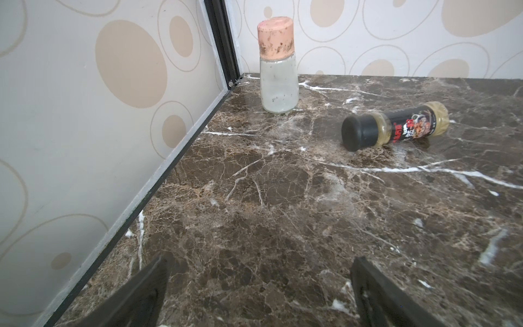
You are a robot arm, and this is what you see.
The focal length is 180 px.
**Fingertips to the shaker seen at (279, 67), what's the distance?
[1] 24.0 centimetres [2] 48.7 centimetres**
[1] 24.0 centimetres

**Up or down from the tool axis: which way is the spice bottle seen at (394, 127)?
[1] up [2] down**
[1] up

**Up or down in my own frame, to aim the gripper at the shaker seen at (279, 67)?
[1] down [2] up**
[2] up

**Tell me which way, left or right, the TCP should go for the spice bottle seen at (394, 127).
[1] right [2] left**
[1] right

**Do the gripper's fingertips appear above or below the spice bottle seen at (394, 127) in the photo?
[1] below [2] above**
[1] below

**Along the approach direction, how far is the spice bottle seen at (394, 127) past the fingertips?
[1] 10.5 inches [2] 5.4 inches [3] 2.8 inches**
[2] 5.4 inches

